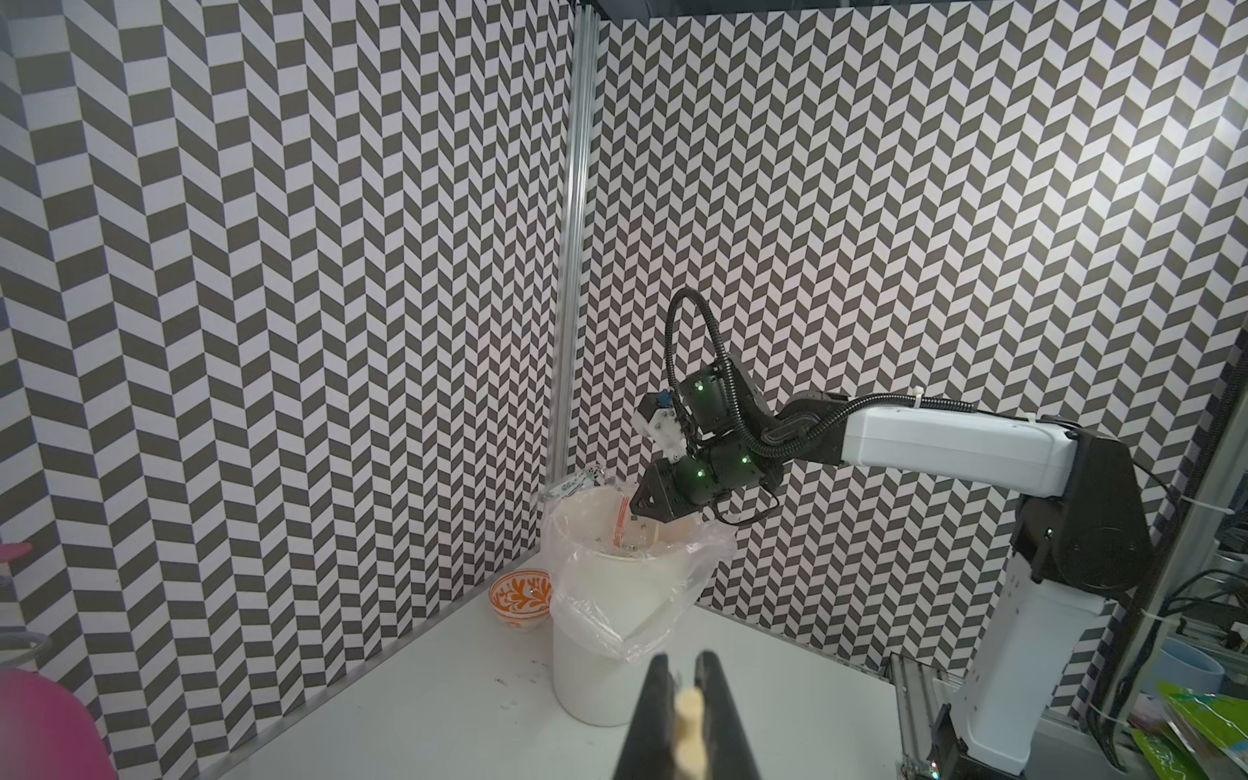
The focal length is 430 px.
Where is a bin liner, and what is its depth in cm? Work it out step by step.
Location: (608, 614)
Edges: (541, 533), (692, 603)
Size in pixels = √((692 - 541)² + (603 - 533)²) = 166 px
True size ≈ 19.0 cm
Depth = focal length × true size / size in pixels = 430 × 19.0 / 166 = 49.2 cm
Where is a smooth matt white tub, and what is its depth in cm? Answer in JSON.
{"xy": [595, 681], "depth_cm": 52.4}
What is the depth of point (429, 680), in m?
0.58
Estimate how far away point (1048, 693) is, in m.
0.37
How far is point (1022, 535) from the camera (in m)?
0.40
